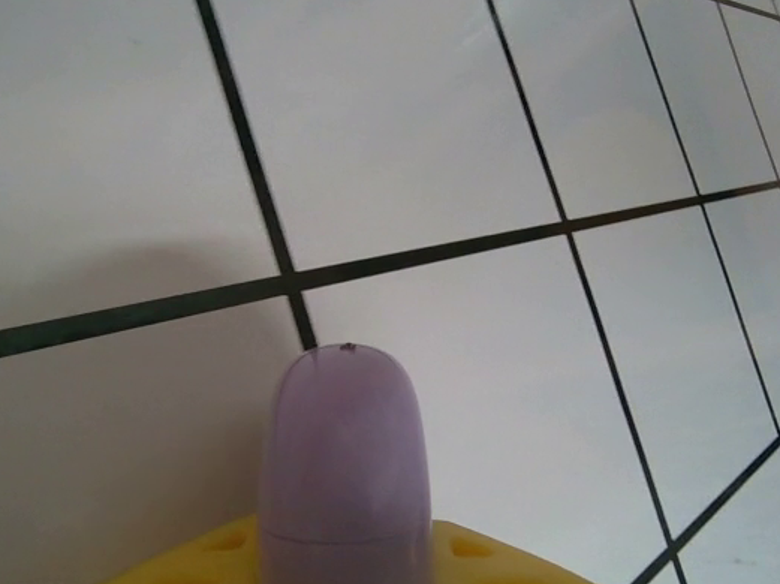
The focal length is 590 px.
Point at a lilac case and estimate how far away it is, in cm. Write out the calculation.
Location: (346, 481)
Opposite edges: (259, 512), (430, 512)
Apparent span = 430 - 259 = 171 px
Actual span ≈ 1.9 cm
Distance from the camera = focal length * actual span / apparent span = 590 * 1.9 / 171 = 6.6 cm
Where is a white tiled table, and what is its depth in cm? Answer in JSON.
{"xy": [62, 316], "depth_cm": 9.1}
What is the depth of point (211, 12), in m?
0.119
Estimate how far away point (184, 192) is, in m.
0.107
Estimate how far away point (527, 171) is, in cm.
17.1
